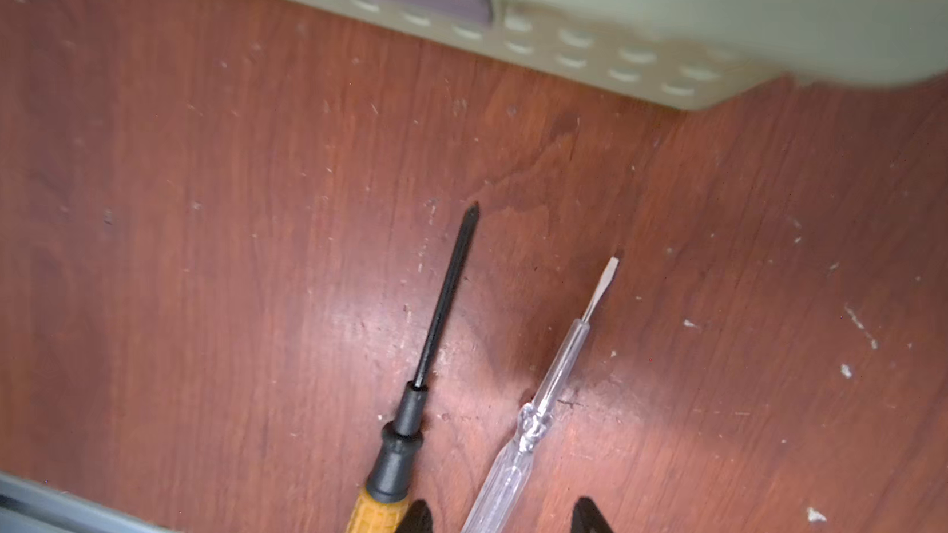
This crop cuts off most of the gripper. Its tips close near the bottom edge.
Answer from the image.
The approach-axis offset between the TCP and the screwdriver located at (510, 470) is 4.3 cm.
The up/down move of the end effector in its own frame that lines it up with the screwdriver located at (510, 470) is 3.1 cm down.
